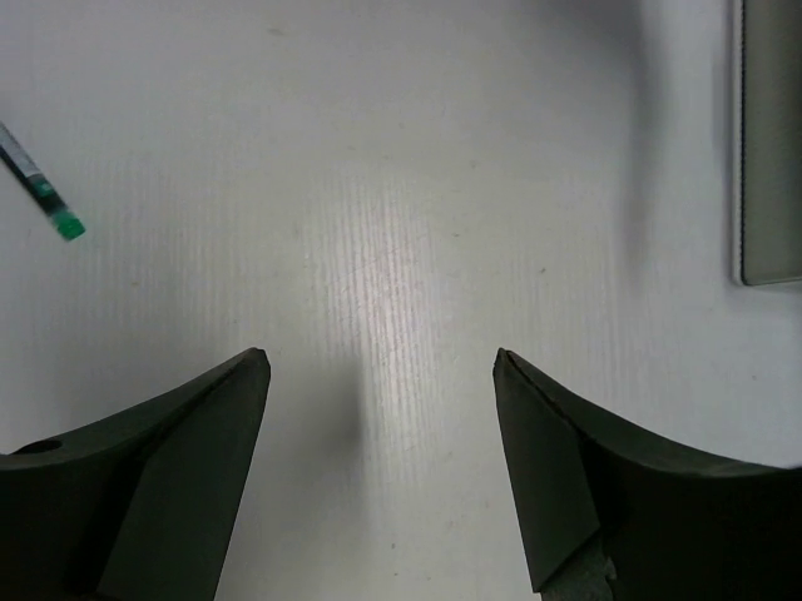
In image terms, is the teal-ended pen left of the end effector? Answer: Yes.
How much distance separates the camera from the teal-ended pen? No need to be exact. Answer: 21 centimeters.
